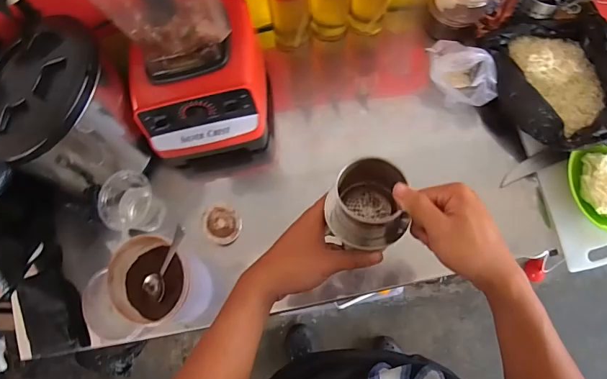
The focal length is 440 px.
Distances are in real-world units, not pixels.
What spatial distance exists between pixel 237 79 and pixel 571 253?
59.4cm

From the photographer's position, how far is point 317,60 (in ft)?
2.79

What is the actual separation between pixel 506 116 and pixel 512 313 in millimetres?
440

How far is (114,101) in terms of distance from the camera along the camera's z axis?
60.9 cm

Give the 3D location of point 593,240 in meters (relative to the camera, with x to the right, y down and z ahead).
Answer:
(0.498, 0.072, 0.641)

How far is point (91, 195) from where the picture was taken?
64.1 cm

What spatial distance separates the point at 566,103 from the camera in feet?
2.16

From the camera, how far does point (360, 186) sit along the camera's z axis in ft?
1.62

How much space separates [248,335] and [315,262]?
102 millimetres

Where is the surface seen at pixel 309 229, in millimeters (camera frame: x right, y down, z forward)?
(6, 43, 469)

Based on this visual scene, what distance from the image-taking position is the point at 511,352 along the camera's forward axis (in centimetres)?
37.2

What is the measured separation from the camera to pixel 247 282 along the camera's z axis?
1.474 feet

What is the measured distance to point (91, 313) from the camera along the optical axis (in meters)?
0.69

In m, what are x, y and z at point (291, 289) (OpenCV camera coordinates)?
(-0.013, 0.101, 0.443)

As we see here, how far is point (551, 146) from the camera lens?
2.119ft
